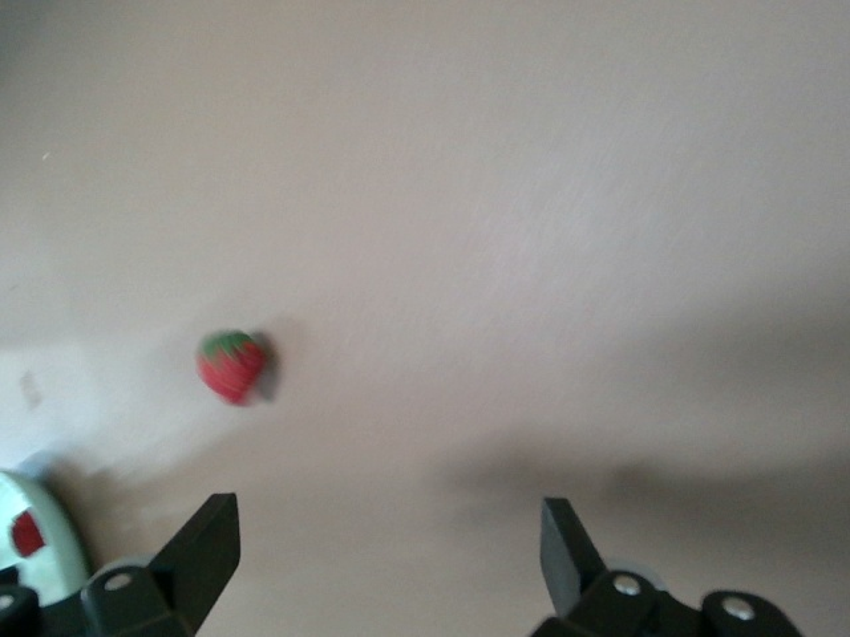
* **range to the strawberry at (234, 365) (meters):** 0.281
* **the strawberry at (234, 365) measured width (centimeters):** 4.2
